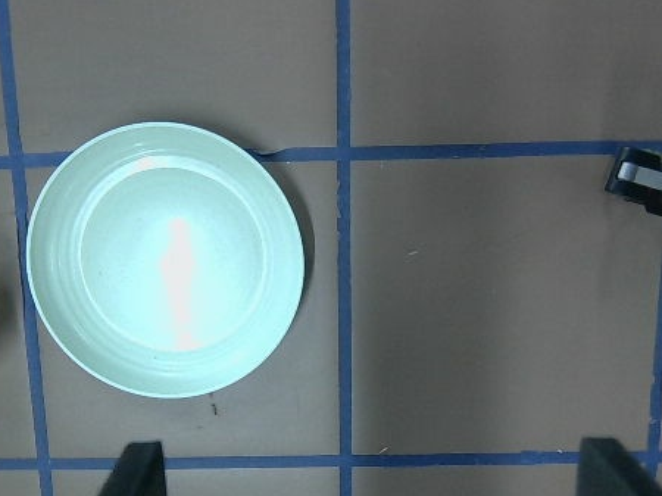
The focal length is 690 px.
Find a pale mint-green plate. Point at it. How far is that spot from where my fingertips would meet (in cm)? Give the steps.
Where the fingertips would meet: at (370, 453), depth ~ 15.9 cm
Pale mint-green plate: at (166, 259), depth ~ 50.5 cm
Ahead = object depth - fingertip depth = 50.5 - 15.9 = 34.6 cm
Right of the fingertips ~ -12.4 cm
Down from the fingertips ~ -5.8 cm
Distance = sqrt(ahead**2 + right**2 + down**2) = sqrt(34.6**2 + (-12.4)**2 + (-5.8)**2) = 37.2 cm
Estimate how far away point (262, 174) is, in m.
0.48
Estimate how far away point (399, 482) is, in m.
0.54
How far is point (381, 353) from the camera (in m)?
0.52
